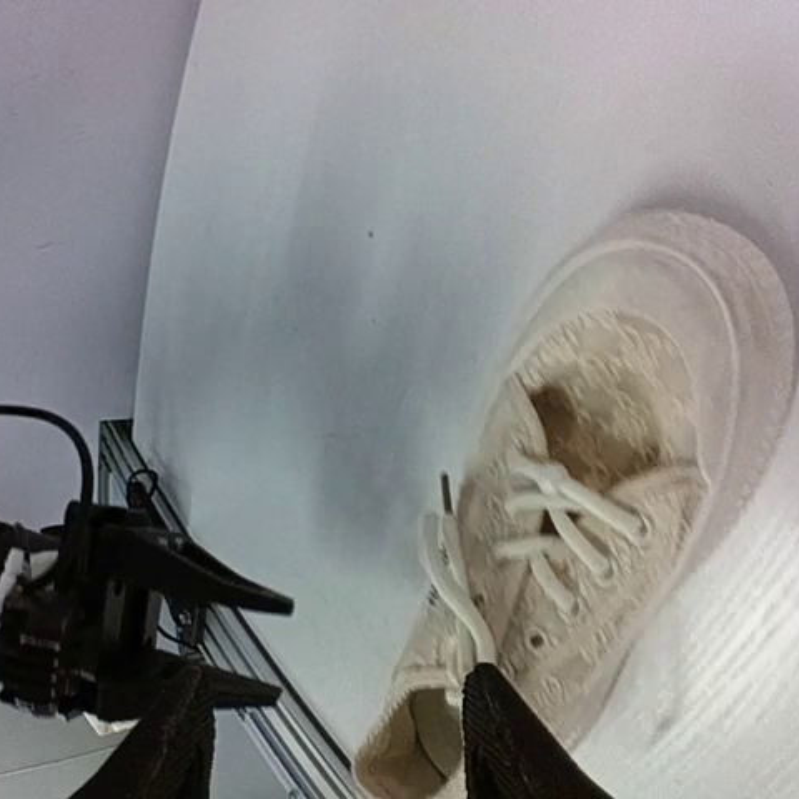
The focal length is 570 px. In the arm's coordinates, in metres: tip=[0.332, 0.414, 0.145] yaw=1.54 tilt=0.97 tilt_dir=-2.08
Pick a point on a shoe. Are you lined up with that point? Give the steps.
Shoe: pixel (638, 411)
Going straight down, the gripper lands at: (594, 564)
Offset right in the image ≈ 0.003 m
Offset up in the image ≈ 0.043 m
Image right, in the arm's axes = (cos(yaw), sin(yaw)) = (cos(1.54), sin(1.54)) = (0.031, 1.000)
Image up, in the arm's axes = (-sin(yaw), cos(yaw)) = (-1.000, 0.031)
Move = offset right × image right + offset up × image up = 0.003 × (0.031, 1.000) + 0.043 × (-1.000, 0.031) = (-0.043, 0.004) m
Goal = tip + move = (0.332, 0.414) + (-0.043, 0.004) = (0.289, 0.418) m
Distance to move = √((-0.043)² + 0.004²) = 0.043 m
Lined up (within 0.02 m)? 0.043 ≥ 0.02, so no
